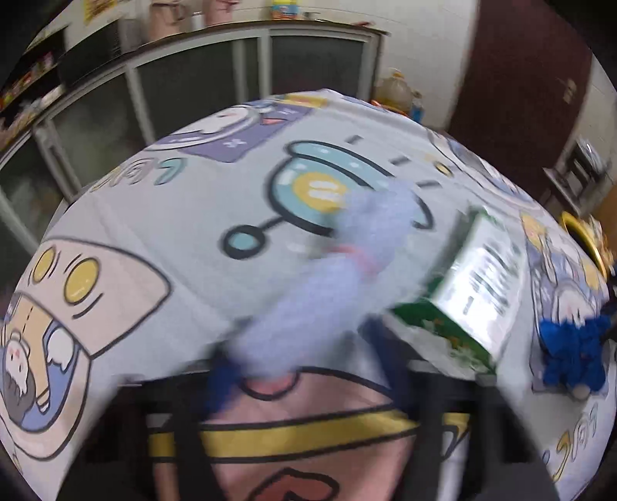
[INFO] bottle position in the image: (x=397, y=90)
